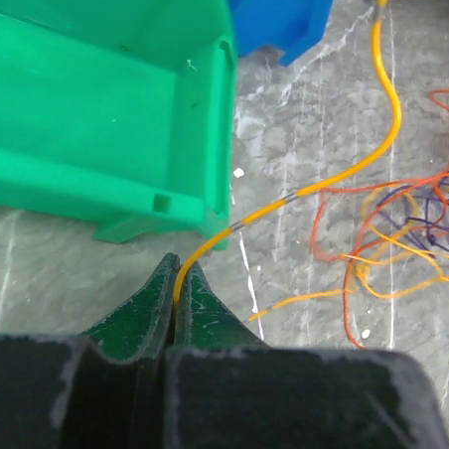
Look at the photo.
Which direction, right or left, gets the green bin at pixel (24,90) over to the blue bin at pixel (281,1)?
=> Right
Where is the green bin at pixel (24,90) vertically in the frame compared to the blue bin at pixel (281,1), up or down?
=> Down
